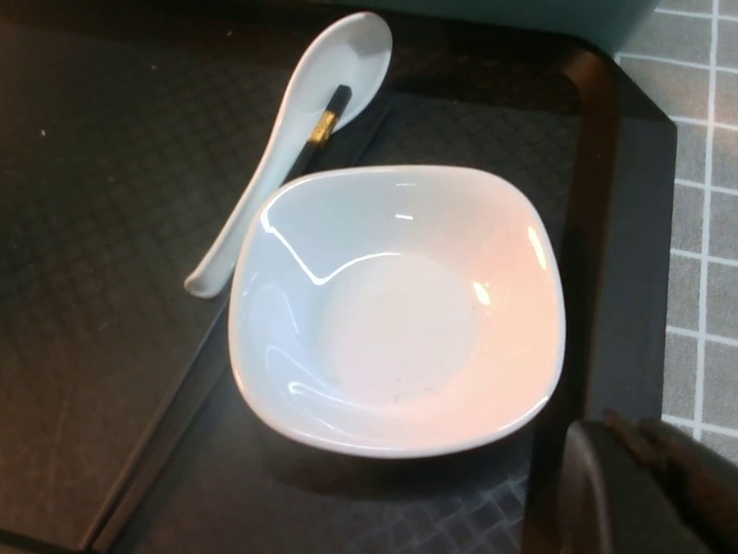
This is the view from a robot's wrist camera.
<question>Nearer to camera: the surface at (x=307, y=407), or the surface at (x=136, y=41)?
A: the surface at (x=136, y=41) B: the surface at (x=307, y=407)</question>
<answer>B: the surface at (x=307, y=407)</answer>
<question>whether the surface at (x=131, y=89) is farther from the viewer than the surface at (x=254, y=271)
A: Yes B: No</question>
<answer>A: Yes</answer>
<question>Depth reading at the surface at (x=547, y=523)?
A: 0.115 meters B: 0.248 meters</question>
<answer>B: 0.248 meters</answer>
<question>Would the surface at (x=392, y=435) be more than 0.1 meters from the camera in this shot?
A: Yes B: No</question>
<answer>A: Yes</answer>
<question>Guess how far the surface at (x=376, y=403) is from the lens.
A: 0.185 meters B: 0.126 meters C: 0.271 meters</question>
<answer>C: 0.271 meters</answer>
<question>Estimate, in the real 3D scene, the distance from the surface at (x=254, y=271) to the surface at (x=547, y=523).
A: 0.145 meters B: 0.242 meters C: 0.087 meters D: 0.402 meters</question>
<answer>A: 0.145 meters</answer>
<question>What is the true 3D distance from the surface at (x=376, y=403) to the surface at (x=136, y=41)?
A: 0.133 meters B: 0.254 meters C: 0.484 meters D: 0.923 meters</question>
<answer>B: 0.254 meters</answer>
